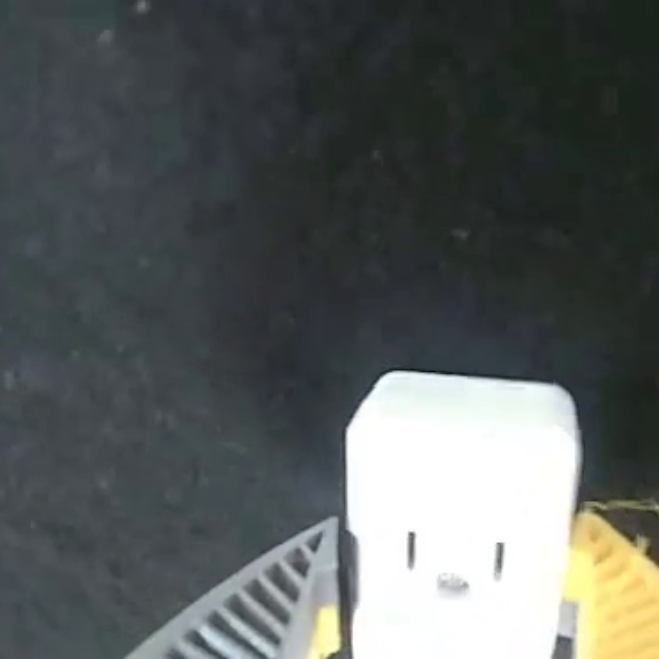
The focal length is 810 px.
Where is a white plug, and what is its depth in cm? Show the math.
Pixel: (464, 464)
Opposite edges: (356, 551), (565, 568)
Span in the image = √((565 - 356)² + (568 - 551)²) = 210 px
Real span ≈ 2.9 cm
Distance = focal length × real span / span in the image = 810 × 2.9 / 210 = 11.2 cm
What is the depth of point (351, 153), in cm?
11.2
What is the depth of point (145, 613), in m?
0.142
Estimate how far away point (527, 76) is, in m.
0.108
